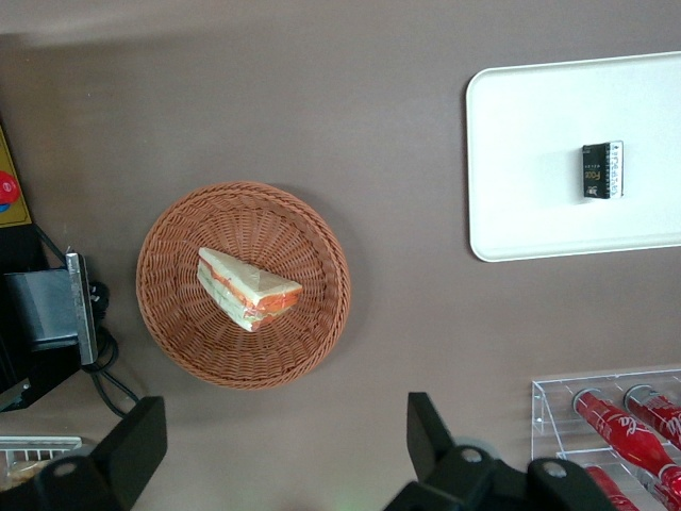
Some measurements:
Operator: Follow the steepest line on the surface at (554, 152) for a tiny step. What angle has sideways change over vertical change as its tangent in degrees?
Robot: 90
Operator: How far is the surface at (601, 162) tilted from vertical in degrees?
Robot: 5
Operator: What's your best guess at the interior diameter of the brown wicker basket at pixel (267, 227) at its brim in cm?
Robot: 27.5
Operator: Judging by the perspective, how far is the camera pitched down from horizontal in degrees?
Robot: 79
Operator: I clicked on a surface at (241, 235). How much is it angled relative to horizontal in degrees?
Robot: 2
